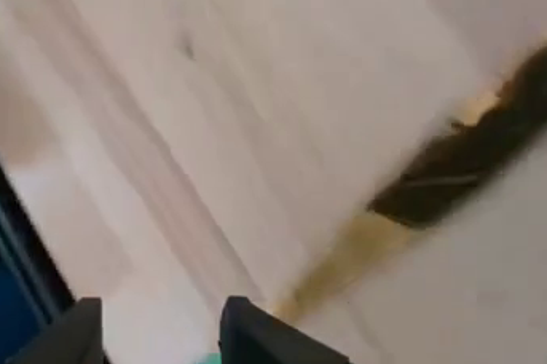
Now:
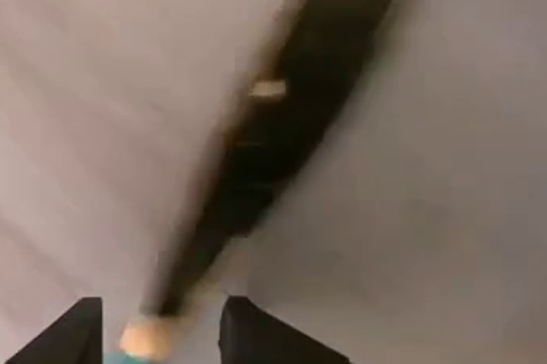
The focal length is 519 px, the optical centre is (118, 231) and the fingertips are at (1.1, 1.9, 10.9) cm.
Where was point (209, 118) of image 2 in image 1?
[366, 185]
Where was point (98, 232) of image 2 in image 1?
[269, 236]
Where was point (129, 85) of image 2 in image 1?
[318, 153]
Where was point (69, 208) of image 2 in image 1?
[254, 216]
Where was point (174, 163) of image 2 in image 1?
[334, 208]
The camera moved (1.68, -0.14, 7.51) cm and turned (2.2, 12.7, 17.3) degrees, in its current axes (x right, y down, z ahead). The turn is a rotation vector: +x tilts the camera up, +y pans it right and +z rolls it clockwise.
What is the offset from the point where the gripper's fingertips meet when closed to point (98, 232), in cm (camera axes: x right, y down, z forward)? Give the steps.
In image 1: (269, 236)
Lens distortion: small
Corrected for the turn = (269, 236) rotated by (-2.2, -12.7, -17.3) degrees = (149, 229)
Shift in x = 149 - 98 = 51 px
Pixels from centre = 149 - 118 = 31 px
Depth = (focal length × move right - pixels from centre × move ahead) / shift = (519 × 1.68 - 31 × 7.51) / 51 = (871.92 - 232.81) / 51 = 639.11 / 51 = 12.5 cm
Right of the camera = (x - centre x) × depth / focal length = (98 - 118) × 12.5 / 519 = -0.5 cm
Down from the camera = (y - centre y) × depth / focal length = (232 - 231) × 12.5 / 519 = 0.0 cm
From the fingertips = (right, down, depth) - fingertips = (-0.5, 0.0, 12.5) - (1.1, 1.9, 10.9) = (-1.6, -1.9, 1.6) cm
Is that point where the fingertips would close? no
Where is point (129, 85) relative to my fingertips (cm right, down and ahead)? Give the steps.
In image 1: (318, 153)
Lens distortion: small
Corrected for the turn = (318, 153) rotated by (-2.2, -12.7, -17.3) degrees = (168, 141)
Shift in y = 141 - 85 = 56 px
Pixels from centre = 141 - 231 = -90 px
Depth = (focal length × move down - pixels from centre × move ahead) / shift = (519 × (-0.14) - (-90) × 7.51) / 56 = (-72.66 - (-675.9)) / 56 = 603.24 / 56 = 10.8 cm
Right of the camera = (x - centre x) × depth / focal length = (129 - 118) × 10.8 / 519 = 0.2 cm
Down from the camera = (y - centre y) × depth / focal length = (85 - 231) × 10.8 / 519 = -3.0 cm
From the fingertips = (right, down, depth) - fingertips = (0.2, -3.0, 10.8) - (1.1, 1.9, 10.9) = (-0.9, -4.9, -0.1) cm
Is that point where the fingertips would close? no
